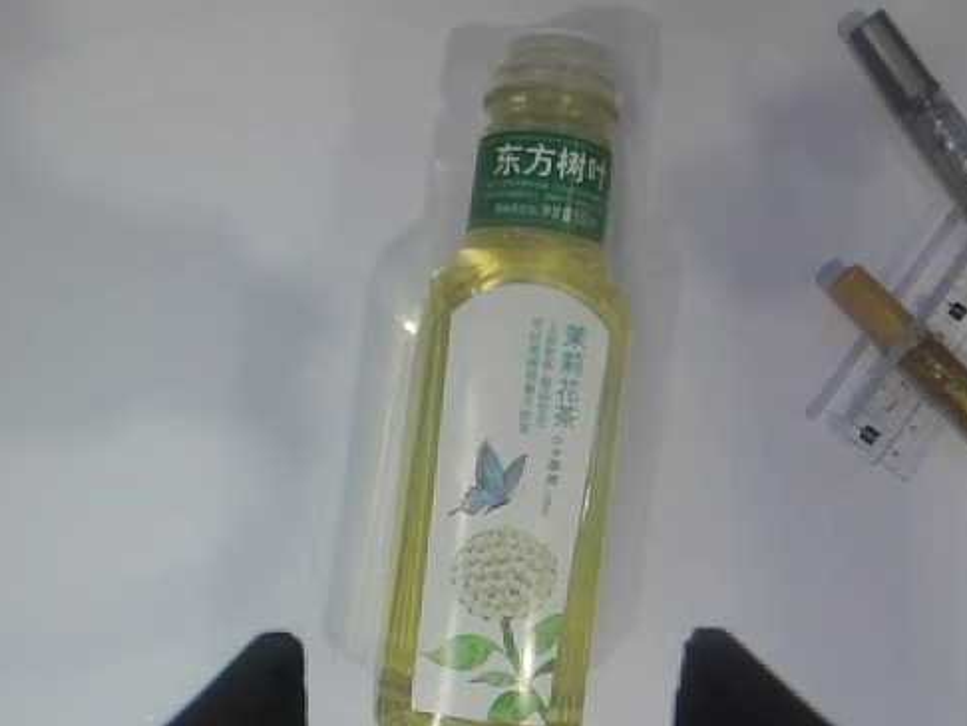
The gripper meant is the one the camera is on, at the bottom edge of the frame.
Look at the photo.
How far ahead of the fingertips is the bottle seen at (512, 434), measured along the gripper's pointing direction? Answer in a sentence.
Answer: Counting only the direction the gripper points, the bottle seen at (512, 434) is ahead of the jaw tips by 144 mm.
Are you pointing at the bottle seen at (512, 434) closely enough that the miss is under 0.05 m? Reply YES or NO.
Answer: YES
